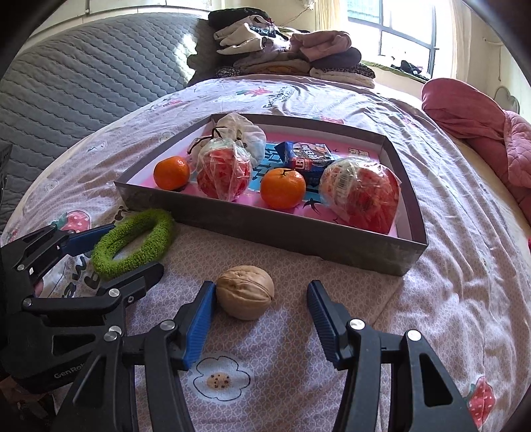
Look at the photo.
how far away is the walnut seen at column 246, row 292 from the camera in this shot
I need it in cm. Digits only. 10.3
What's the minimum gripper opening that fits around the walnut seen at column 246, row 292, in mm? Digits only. 32
